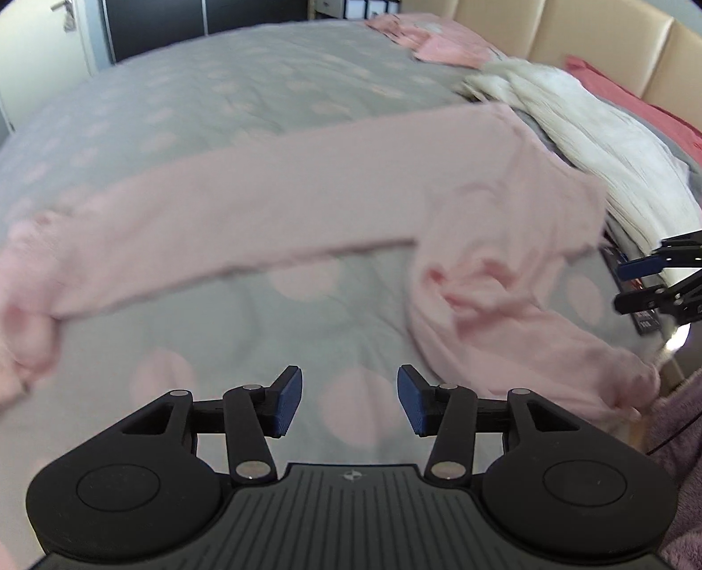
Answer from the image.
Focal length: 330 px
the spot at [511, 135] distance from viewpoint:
52.0 cm
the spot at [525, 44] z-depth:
88.7 cm
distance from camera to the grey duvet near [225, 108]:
57.7 cm
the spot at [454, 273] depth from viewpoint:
29.1 cm
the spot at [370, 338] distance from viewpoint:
30.4 cm
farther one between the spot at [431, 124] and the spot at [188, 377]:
The spot at [431, 124]
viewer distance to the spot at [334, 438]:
24.8 cm
